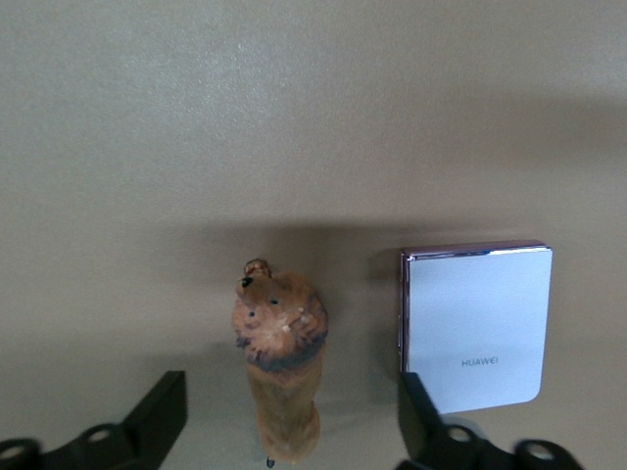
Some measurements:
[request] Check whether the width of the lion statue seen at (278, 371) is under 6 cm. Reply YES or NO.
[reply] YES
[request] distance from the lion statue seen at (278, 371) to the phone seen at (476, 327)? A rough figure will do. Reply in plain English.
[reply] In the real scene, the lion statue seen at (278, 371) and the phone seen at (476, 327) are separated by 10 cm, point to point.
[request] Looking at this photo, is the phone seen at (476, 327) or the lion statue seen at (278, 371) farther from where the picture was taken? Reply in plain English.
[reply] Given the phone seen at (476, 327) and the lion statue seen at (278, 371), the farther one from the lens is the phone.
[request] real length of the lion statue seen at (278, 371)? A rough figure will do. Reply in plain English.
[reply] Judging from the image, the lion statue seen at (278, 371) is about 10 cm long.
